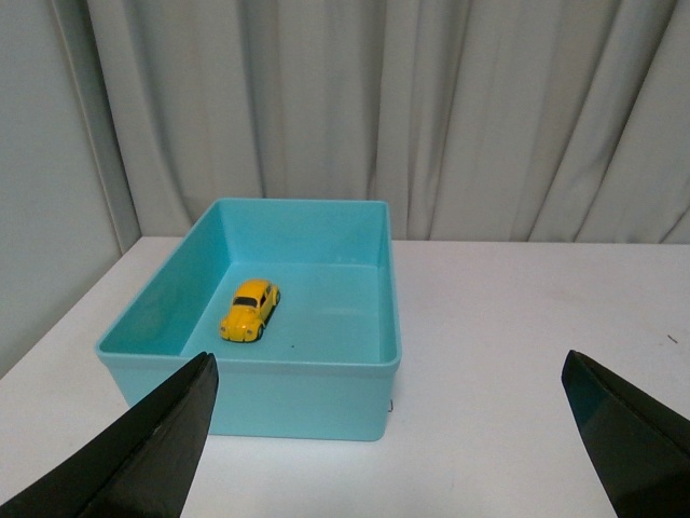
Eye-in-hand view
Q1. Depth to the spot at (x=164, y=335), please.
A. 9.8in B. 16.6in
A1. B.

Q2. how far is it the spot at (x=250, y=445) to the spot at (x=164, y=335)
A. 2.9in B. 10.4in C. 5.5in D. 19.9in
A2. C.

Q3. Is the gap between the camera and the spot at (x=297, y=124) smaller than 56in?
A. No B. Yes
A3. B.

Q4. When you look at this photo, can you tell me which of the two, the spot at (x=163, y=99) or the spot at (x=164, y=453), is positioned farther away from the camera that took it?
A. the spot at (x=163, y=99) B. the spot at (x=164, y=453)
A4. A.

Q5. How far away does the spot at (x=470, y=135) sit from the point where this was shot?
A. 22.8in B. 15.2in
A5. A.

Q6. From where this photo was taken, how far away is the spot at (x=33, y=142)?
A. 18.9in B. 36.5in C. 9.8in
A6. A.

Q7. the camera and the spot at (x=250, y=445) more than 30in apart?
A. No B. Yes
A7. A.

